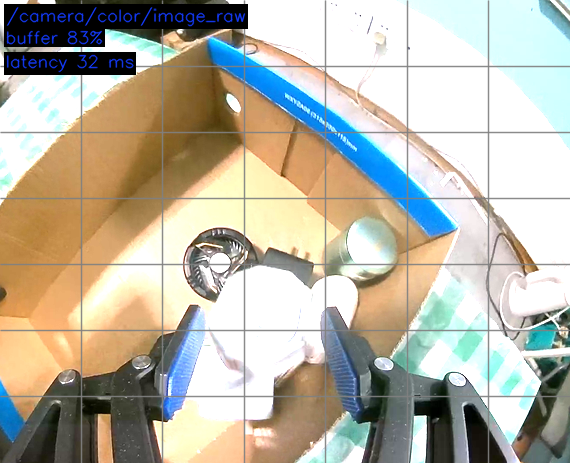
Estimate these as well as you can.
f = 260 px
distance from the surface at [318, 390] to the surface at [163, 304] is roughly 5.7 inches
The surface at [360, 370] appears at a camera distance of 2.8 inches.
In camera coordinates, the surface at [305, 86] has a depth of 33.6 inches.
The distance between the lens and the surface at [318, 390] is 5.4 inches.
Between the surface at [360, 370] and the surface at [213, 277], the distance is 5.6 inches.
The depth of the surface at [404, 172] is 5.7 inches.
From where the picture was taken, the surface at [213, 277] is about 7.6 inches away.
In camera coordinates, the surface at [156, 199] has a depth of 9.0 inches.
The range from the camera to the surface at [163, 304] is 8.0 inches.
